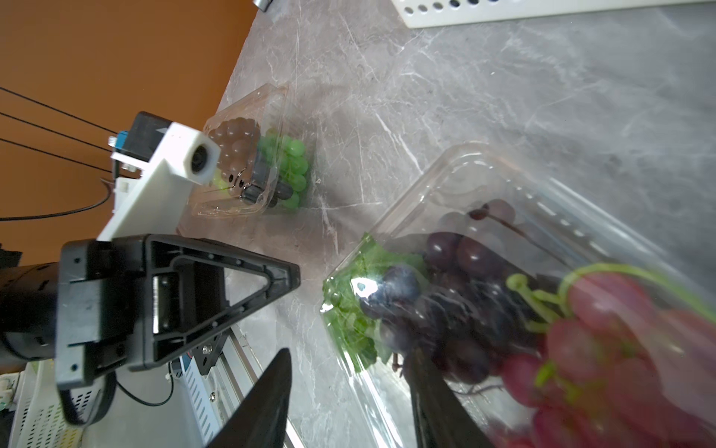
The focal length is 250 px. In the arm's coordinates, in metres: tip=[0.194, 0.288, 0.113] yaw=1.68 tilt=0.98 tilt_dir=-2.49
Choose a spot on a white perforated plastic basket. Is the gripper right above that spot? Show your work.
White perforated plastic basket: pixel (438, 14)
Going straight down, the gripper lands at: (393, 352)
Gap right in the picture ≈ 0.030 m
Gap up in the picture ≈ 0.245 m
Picture right, in the arm's axes = (cos(yaw), sin(yaw)) = (cos(1.68), sin(1.68)) = (-0.109, 0.994)
Picture up, in the arm's axes = (-sin(yaw), cos(yaw)) = (-0.994, -0.109)
Move = gap right * picture right + gap up * picture up = 0.030 * (-0.109, 0.994) + 0.245 * (-0.994, -0.109) = (-0.247, 0.003) m
New position = tip + move = (0.194, 0.288) + (-0.247, 0.003) = (-0.053, 0.291) m
Length of the move = sqrt((-0.247)^2 + 0.003^2) = 0.247 m
Lined up (within 0.02 m)? 0.247 >= 0.02, so no
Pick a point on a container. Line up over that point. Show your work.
Container: pixel (262, 134)
Going straight down, the gripper lands at: (393, 352)
Gap right in the picture ≈ -0.135 m
Gap up in the picture ≈ 0.171 m
Picture right, in the arm's axes = (cos(yaw), sin(yaw)) = (cos(1.68), sin(1.68)) = (-0.109, 0.994)
Picture up, in the arm's axes = (-sin(yaw), cos(yaw)) = (-0.994, -0.109)
Move = gap right * picture right + gap up * picture up = -0.135 * (-0.109, 0.994) + 0.171 * (-0.994, -0.109) = (-0.155, -0.153) m
New position = tip + move = (0.194, 0.288) + (-0.155, -0.153) = (0.039, 0.135) m
Length of the move = sqrt((-0.155)^2 + (-0.153)^2) = 0.218 m
Lined up before moving (within 0.02 m)? 0.218 >= 0.02, so no
